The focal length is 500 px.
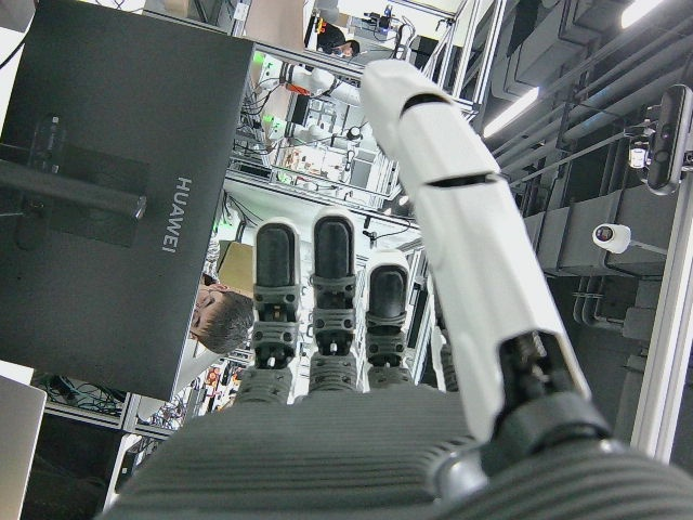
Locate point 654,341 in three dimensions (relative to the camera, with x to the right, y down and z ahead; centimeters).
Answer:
(34.0, 8.7, 55.5)

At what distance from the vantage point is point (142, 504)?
8.8cm

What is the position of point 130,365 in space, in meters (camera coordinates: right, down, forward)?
(-0.302, 0.142, 0.696)

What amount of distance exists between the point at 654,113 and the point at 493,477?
2.093 feet

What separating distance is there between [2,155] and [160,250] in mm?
257

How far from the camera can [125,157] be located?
27.34 inches

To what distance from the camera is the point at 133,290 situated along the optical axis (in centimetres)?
69.6

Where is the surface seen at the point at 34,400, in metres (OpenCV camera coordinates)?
(-0.470, 0.205, 0.749)

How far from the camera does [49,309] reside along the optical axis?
70.0 cm

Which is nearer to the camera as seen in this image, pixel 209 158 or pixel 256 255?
pixel 256 255

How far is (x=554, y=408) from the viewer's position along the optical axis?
7.6cm

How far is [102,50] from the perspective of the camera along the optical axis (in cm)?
69.4

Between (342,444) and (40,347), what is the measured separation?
757mm

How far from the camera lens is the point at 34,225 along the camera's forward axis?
2.276ft

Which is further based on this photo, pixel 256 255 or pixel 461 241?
pixel 256 255

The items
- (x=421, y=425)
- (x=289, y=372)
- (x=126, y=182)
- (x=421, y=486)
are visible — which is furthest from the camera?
(x=126, y=182)

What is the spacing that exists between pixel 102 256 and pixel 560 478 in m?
0.732

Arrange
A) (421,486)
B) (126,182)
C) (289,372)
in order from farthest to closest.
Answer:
(126,182), (289,372), (421,486)

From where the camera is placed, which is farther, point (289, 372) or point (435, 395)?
point (289, 372)

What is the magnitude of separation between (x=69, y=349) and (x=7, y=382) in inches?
4.87

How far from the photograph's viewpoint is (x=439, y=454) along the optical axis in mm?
81

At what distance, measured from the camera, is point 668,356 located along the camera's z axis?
53.9cm

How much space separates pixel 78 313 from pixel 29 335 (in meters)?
0.078
